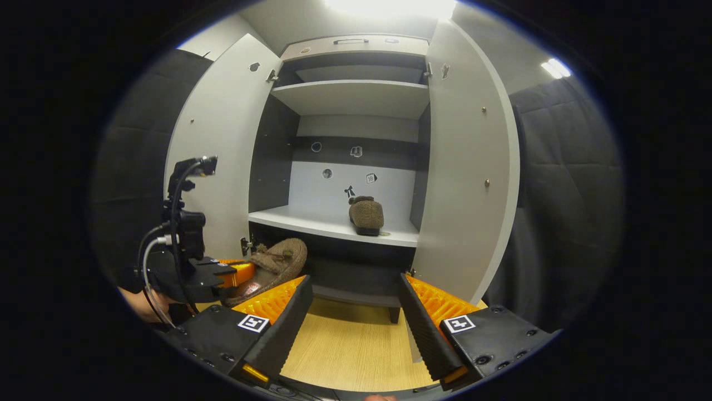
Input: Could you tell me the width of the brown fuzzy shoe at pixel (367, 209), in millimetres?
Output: It's about 81 mm across.
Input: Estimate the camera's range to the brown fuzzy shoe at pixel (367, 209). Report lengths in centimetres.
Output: Around 39.8 cm.
